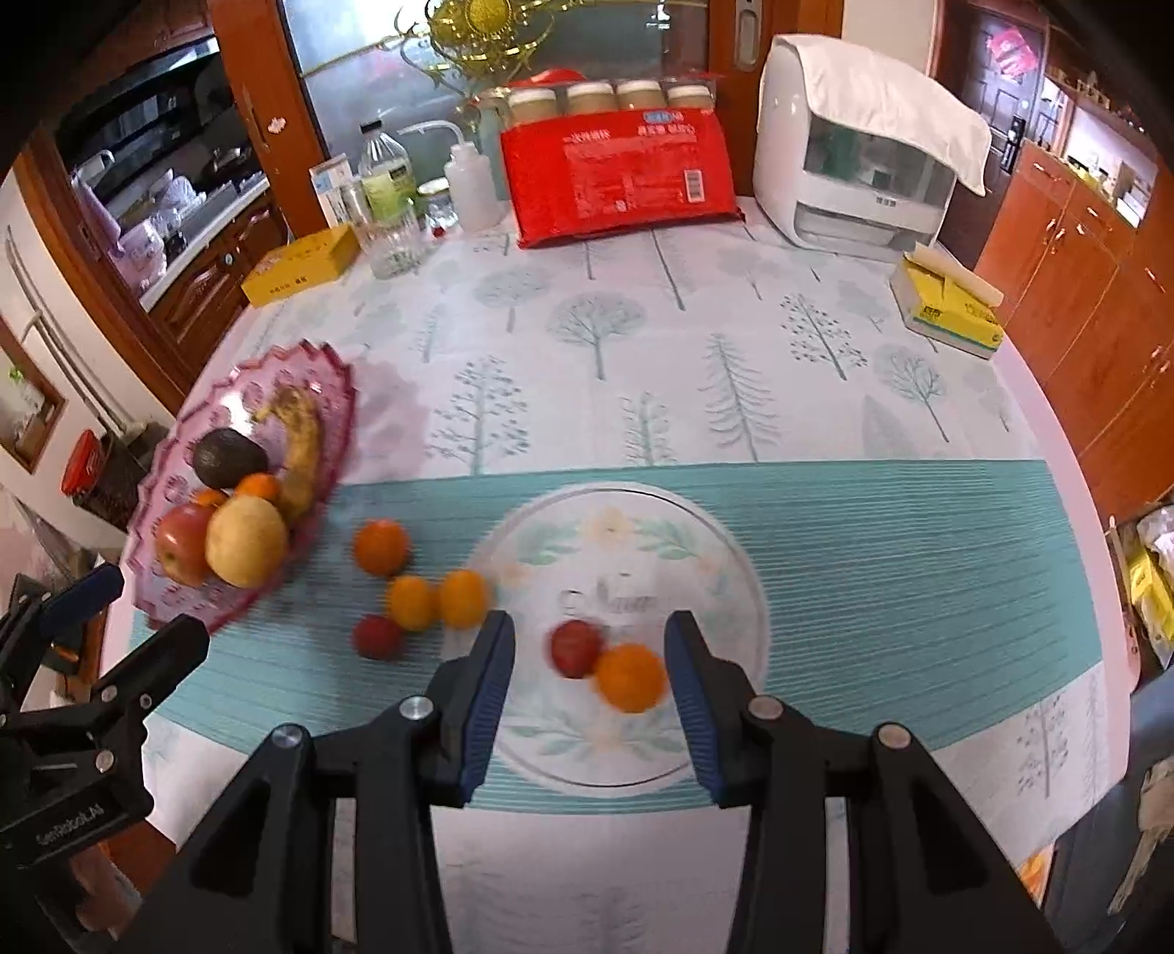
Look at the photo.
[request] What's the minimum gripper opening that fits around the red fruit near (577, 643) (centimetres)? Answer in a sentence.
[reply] The real-world width of the red fruit near (577, 643) is close to 3.0 cm.
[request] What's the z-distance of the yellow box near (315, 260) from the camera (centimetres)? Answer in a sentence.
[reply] The yellow box near (315, 260) lies at roughly 47.0 cm from the camera.
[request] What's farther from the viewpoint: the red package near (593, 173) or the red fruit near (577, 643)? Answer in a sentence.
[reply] Between the red package near (593, 173) and the red fruit near (577, 643), the one lying at greater depth is the red package.
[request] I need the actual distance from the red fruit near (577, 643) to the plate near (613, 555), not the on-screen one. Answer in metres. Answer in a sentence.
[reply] The estimated distance from the plate near (613, 555) to the red fruit near (577, 643) is 0.071 m.
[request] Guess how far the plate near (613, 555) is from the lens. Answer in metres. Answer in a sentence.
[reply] The plate near (613, 555) sits 0.289 m from the camera.
